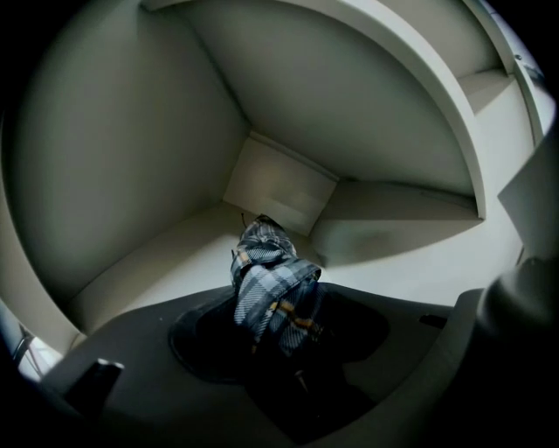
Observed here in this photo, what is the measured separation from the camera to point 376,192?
0.203 m

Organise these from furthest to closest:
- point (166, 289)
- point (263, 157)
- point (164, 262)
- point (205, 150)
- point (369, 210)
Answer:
point (263, 157) → point (369, 210) → point (205, 150) → point (164, 262) → point (166, 289)

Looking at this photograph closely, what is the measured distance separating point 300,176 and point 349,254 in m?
0.244

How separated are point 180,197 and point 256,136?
25.6 centimetres

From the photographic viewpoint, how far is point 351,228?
0.236 m

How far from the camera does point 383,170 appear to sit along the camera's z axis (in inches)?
5.74

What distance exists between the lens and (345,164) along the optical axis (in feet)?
0.683

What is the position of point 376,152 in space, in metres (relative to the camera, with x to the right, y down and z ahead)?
(0.108, -0.079, 0.119)

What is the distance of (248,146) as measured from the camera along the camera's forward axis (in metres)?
0.333

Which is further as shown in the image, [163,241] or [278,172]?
[278,172]

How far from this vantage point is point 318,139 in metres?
0.171

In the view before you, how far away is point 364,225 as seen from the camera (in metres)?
0.206

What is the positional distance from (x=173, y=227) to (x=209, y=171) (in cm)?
11.1

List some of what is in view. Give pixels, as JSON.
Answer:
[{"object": "folded plaid umbrella", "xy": [267, 288]}]

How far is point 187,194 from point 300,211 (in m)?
0.295

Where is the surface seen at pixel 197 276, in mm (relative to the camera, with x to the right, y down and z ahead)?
(-91, 60, 126)

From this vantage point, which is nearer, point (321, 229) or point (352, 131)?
point (352, 131)

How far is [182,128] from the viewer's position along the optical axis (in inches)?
3.87
